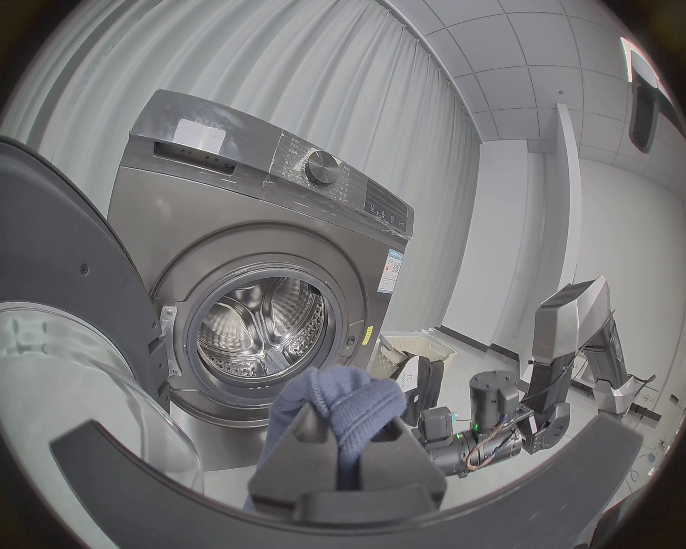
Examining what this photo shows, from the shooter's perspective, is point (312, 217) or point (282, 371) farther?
point (282, 371)

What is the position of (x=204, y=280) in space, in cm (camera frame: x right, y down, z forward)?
(-21.1, 1.1, 24.2)

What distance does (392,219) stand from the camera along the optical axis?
418 millimetres

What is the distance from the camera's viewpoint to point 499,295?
1808 mm

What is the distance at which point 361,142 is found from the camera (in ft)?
3.150

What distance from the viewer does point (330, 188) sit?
30.8cm

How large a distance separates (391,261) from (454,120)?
7.353 feet

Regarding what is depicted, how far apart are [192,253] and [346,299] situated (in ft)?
1.020

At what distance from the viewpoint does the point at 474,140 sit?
6.083 feet

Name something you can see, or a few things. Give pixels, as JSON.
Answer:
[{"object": "cloth", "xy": [344, 400]}]

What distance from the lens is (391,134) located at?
1061mm

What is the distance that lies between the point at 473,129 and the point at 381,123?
6.608 feet

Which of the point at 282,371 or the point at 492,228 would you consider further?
the point at 492,228

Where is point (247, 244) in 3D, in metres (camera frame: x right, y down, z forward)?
(-0.150, -0.045, 0.270)

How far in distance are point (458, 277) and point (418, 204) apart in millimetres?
1377

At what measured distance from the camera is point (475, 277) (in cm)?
204.1

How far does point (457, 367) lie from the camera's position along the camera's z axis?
1.369 metres

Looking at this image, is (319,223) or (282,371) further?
(282,371)
